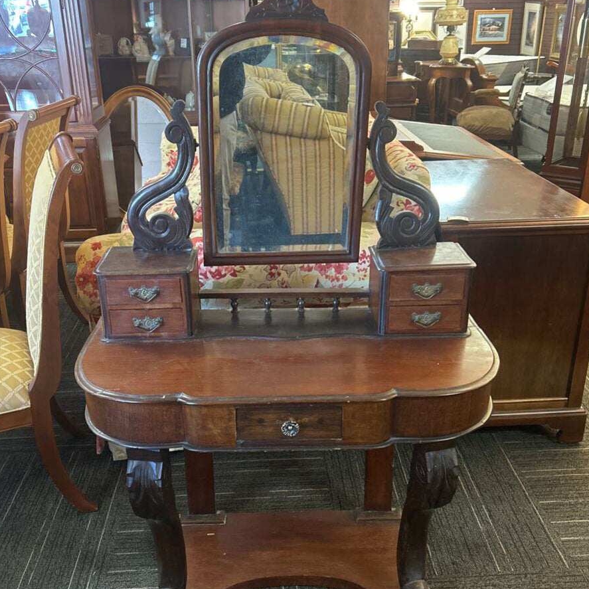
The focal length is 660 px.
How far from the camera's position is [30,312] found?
1.70 meters

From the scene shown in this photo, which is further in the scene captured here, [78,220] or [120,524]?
[78,220]

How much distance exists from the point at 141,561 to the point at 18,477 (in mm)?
586

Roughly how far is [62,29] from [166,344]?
9.79 feet

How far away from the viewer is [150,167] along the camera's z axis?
3.18m

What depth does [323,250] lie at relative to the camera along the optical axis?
54.1 inches

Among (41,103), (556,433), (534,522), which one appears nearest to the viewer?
(534,522)

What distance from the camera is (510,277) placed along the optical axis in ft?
6.46

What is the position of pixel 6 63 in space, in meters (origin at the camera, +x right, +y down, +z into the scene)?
(-1.65, -1.32, 3.79)

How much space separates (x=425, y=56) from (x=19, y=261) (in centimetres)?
668

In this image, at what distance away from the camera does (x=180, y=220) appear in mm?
1347

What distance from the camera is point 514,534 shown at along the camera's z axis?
1.78 m

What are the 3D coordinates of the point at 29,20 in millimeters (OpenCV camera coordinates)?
(-1475, -1526, 3688)

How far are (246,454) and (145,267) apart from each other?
1.05m

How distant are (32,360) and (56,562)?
0.53m

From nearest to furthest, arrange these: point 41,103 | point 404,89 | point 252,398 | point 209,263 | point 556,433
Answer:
1. point 252,398
2. point 209,263
3. point 556,433
4. point 41,103
5. point 404,89

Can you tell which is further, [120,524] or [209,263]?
[120,524]

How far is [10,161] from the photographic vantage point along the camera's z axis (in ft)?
12.0

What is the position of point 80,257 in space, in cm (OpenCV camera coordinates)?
(-76, -13, 233)

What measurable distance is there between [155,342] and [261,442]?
0.31 metres

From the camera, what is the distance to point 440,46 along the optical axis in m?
8.27

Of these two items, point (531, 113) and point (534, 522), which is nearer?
point (534, 522)

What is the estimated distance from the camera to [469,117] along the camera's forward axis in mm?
5710
